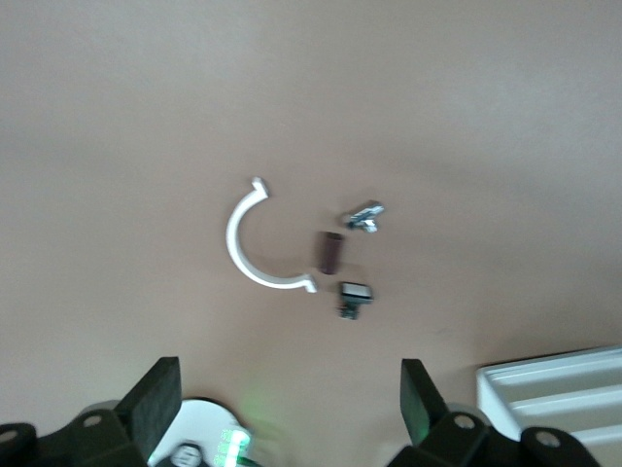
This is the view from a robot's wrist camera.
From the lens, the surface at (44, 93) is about 50.6 centimetres away.
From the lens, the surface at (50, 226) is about 57.6 centimetres away.
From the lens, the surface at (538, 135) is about 53.8 centimetres away.
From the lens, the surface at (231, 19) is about 47.7 centimetres away.
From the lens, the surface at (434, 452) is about 8.9 centimetres away.
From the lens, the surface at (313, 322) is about 64.8 centimetres away.
